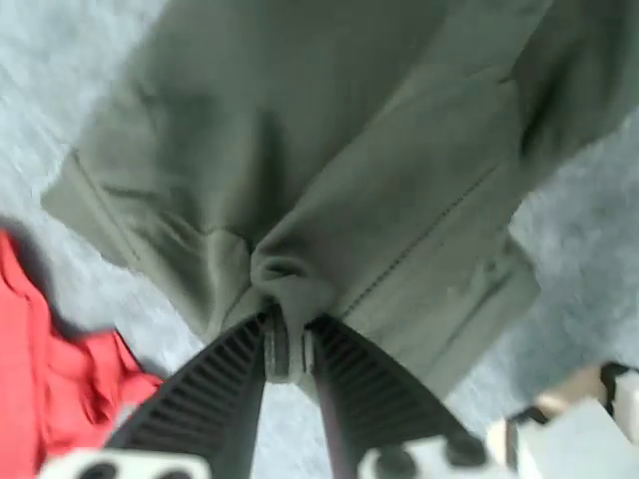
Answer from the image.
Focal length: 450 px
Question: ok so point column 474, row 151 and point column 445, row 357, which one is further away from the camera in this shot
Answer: point column 445, row 357

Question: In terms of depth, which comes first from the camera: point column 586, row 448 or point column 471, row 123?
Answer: point column 471, row 123

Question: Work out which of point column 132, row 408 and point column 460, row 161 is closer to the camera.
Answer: point column 460, row 161

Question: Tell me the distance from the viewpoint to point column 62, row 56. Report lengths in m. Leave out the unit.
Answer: 0.206

